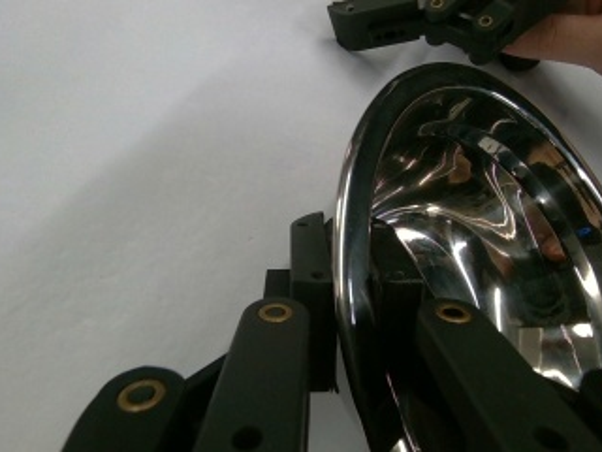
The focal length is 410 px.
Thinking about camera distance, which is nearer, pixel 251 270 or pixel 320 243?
pixel 320 243

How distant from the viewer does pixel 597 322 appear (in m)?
0.162

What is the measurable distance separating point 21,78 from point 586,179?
21.5 cm

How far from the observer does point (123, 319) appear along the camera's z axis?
5.01 inches

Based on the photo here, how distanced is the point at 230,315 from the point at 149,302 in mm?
27

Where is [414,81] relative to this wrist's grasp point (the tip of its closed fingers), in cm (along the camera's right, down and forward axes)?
(2.4, -5.0, 0.7)

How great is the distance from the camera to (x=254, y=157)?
0.163 m

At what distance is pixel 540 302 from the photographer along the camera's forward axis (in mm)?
169

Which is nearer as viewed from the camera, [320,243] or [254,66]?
[320,243]

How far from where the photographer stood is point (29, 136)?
0.130 meters

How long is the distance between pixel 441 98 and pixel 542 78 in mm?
189

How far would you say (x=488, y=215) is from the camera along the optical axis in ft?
0.571

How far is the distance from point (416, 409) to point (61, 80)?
0.148 metres

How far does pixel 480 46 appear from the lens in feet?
0.554

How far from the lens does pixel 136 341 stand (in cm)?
12.7

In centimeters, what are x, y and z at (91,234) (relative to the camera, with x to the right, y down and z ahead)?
(-6.7, 0.3, 13.0)

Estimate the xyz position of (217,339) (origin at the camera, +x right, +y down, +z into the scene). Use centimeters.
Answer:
(-2.8, 3.8, 13.8)

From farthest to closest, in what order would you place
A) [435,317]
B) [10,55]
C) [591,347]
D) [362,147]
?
[591,347], [10,55], [362,147], [435,317]

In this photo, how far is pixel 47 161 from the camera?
130 mm

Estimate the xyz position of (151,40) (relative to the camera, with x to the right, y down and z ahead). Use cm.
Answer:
(-5.8, -7.2, 15.8)

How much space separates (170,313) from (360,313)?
0.258 feet

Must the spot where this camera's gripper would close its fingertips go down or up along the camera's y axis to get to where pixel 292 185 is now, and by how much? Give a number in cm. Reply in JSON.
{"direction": "up", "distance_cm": 2.4}

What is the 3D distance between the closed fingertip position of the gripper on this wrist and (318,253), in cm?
2.3

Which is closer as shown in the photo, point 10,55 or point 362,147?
point 362,147

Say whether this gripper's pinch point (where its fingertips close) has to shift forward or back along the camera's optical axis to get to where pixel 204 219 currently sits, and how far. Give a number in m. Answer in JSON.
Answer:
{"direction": "forward", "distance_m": 0.034}

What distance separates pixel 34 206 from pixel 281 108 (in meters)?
0.099

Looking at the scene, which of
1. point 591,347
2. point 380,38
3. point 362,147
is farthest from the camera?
point 380,38
